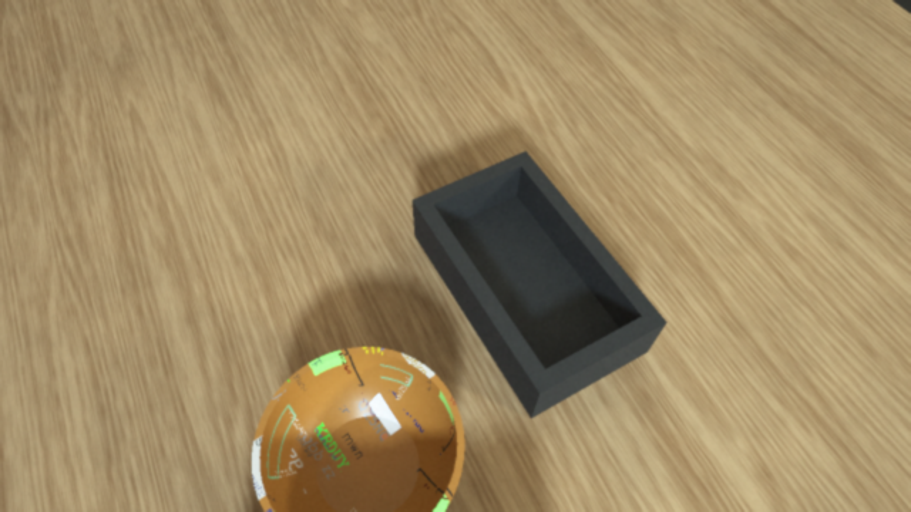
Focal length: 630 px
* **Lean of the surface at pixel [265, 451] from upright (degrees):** 8
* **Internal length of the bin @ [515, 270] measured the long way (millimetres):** 103
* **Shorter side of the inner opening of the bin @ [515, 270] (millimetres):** 53
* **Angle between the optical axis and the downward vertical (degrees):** 33
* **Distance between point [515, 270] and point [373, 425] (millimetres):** 107
